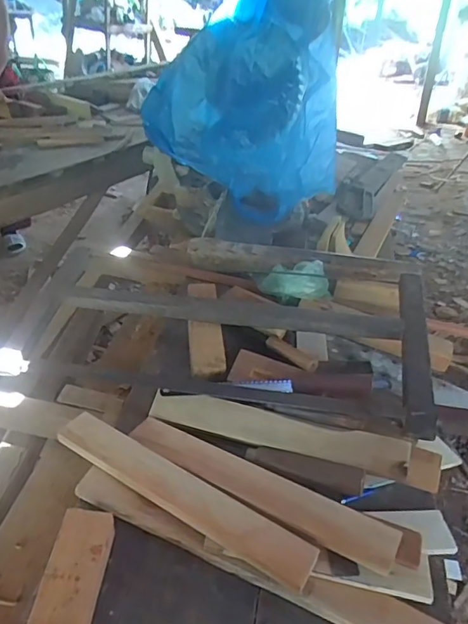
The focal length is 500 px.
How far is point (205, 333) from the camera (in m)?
0.743
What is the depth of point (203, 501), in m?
0.541
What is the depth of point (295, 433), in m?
0.606
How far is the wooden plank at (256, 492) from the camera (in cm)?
55.7
